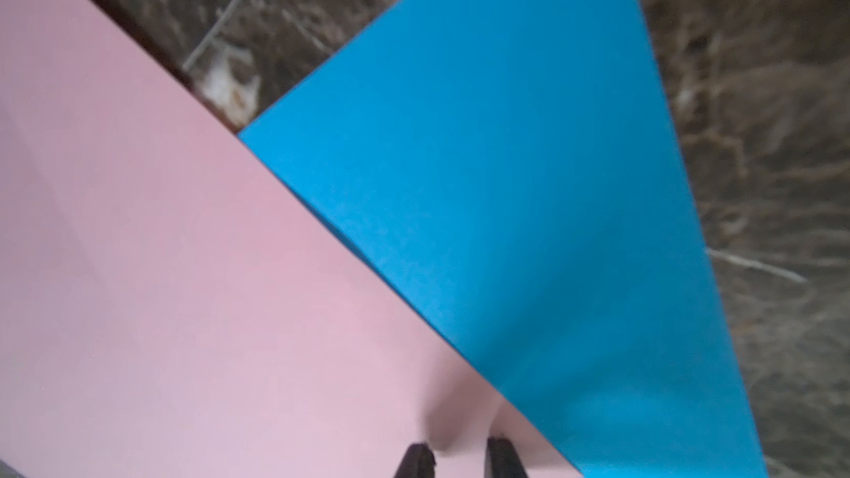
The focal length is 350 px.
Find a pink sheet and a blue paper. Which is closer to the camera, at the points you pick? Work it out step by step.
Pink sheet: pixel (202, 376), depth: about 9.8 cm
Blue paper: pixel (476, 142), depth: about 6.2 cm
Comparison: 6.2 < 9.8
Answer: blue paper
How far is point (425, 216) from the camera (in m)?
0.069
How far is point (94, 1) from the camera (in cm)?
6.6
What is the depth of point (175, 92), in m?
0.069
